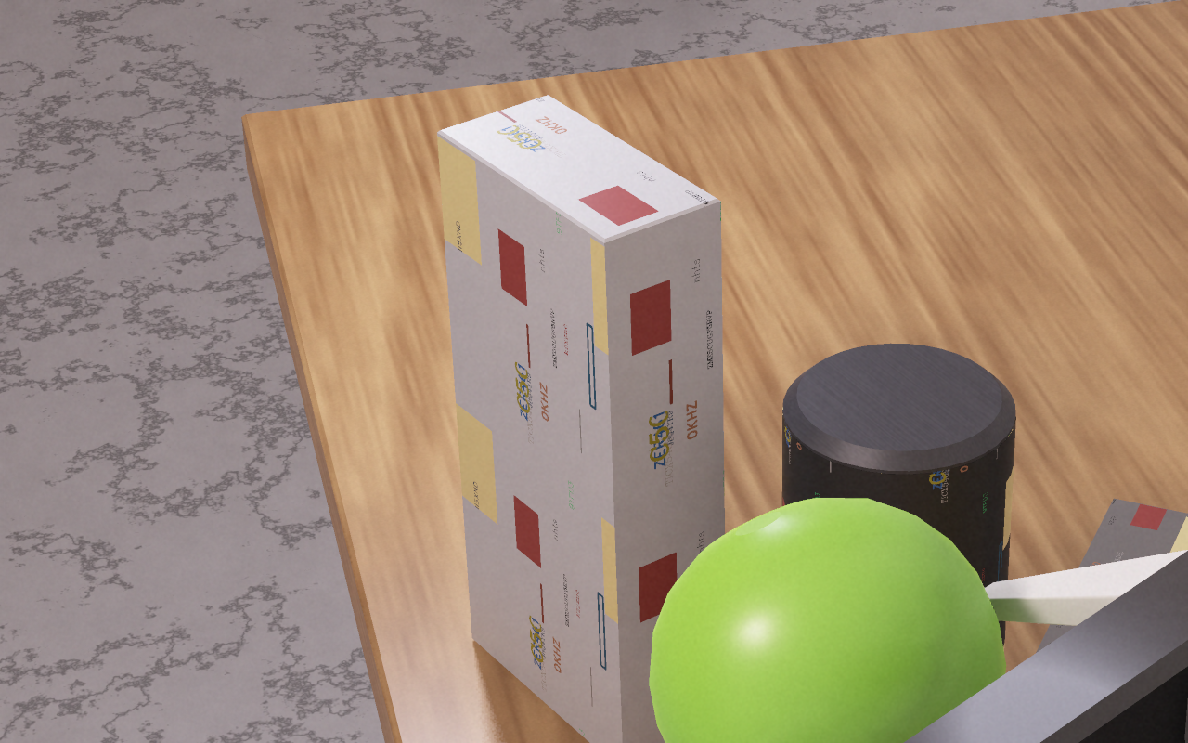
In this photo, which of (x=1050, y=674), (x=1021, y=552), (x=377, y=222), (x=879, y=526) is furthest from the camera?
(x=377, y=222)

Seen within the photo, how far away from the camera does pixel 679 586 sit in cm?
47.5

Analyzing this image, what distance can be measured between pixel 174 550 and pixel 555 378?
1.529 metres

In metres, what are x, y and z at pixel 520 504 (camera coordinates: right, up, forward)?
(-0.022, -0.040, 0.856)

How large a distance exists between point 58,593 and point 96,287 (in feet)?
1.627

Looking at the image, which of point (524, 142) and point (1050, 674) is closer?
point (1050, 674)

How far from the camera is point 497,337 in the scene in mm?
833

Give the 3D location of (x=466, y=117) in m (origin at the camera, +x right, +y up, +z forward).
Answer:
(-0.056, 0.111, 1.246)

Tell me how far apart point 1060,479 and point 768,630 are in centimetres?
54.9

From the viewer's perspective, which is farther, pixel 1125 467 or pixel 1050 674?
pixel 1125 467

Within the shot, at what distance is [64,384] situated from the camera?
8.289ft

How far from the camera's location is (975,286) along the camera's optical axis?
43.43 inches

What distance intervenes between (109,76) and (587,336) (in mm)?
2367

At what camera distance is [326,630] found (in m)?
2.197

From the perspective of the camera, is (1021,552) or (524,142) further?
(1021,552)

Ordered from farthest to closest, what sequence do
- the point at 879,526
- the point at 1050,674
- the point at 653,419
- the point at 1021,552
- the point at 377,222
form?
the point at 377,222, the point at 1021,552, the point at 653,419, the point at 879,526, the point at 1050,674

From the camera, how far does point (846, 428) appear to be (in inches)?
31.16

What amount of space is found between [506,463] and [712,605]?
39.6 cm

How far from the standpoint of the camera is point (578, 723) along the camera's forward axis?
2.858 feet

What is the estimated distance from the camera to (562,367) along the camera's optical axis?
805mm

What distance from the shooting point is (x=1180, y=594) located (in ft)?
1.227

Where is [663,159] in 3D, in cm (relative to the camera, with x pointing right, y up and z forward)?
(2.9, 9.0, 120.5)
